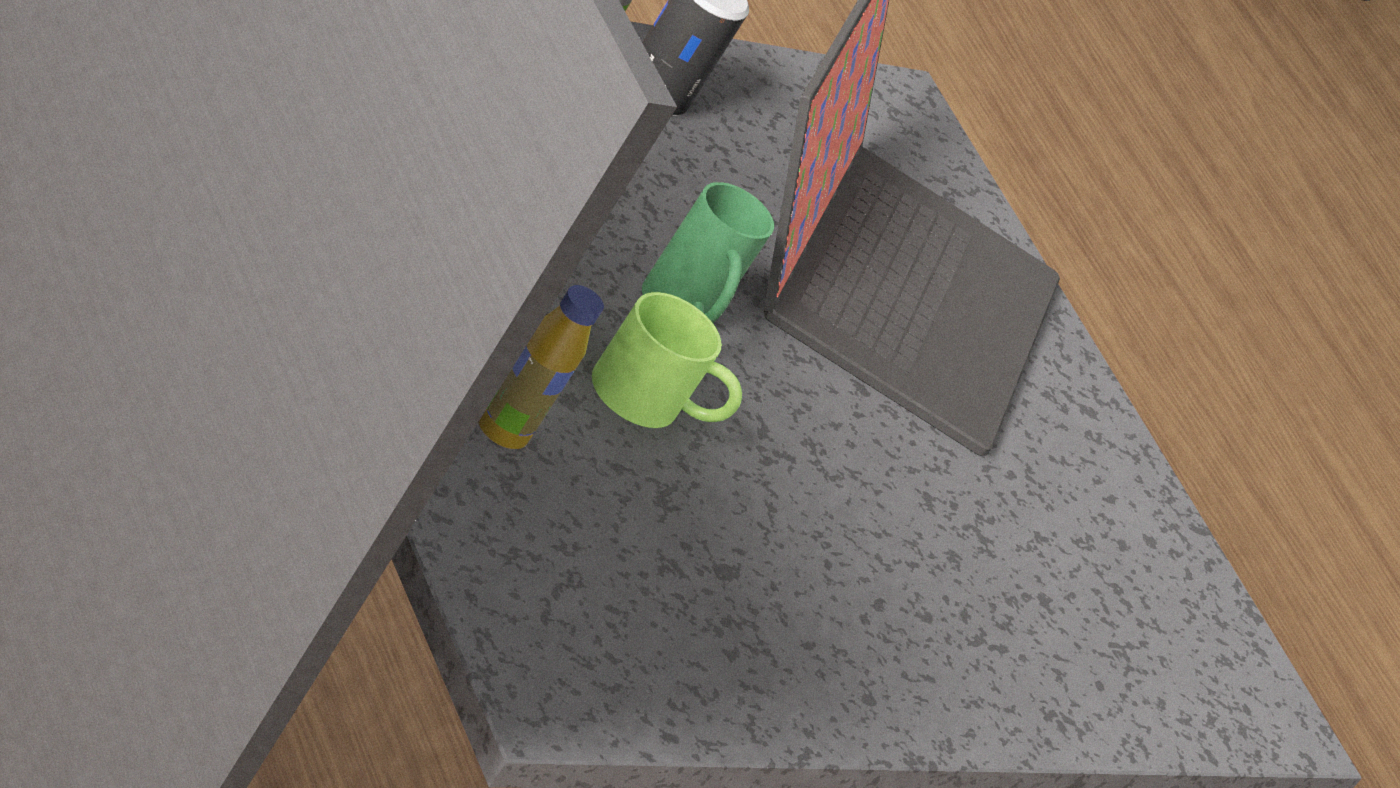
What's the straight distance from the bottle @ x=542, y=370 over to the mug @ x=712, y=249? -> 0.3 m.
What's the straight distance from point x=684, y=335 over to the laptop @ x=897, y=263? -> 0.4 m.
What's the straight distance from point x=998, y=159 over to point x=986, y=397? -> 2.1 m.
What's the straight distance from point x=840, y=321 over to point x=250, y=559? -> 0.9 m.
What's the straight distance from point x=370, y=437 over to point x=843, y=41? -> 0.9 m.
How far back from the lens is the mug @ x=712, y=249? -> 2.9 m.
